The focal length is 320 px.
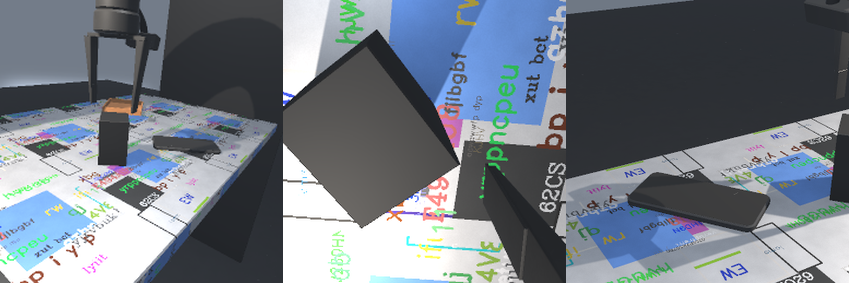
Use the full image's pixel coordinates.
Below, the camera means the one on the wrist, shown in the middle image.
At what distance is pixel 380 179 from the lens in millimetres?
135

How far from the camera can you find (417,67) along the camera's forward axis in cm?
20.2

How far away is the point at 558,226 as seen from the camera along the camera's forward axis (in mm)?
261

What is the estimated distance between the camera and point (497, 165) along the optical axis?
0.774 ft

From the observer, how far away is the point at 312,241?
24.8 centimetres

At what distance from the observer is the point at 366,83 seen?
4.64 inches

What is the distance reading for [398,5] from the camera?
0.186 meters

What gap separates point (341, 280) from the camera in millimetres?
264

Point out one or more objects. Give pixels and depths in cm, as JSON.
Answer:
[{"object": "box", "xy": [366, 131], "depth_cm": 12.6}]
